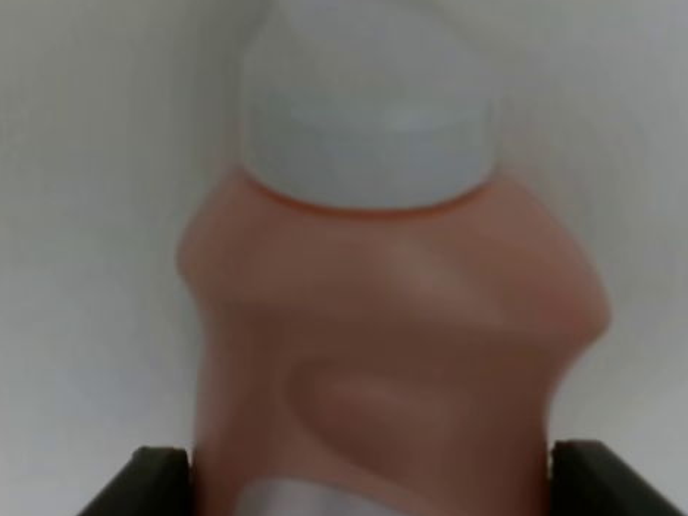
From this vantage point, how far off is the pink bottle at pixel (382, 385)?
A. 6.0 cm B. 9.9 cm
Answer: B
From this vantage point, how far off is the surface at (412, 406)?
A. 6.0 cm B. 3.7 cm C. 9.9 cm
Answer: C
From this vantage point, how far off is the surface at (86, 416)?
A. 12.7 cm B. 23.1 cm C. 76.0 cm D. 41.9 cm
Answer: A
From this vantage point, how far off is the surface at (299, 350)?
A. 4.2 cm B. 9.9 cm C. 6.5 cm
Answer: B
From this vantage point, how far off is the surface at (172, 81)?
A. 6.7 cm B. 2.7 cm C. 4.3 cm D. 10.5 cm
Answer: D
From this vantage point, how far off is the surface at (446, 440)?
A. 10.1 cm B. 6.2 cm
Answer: A
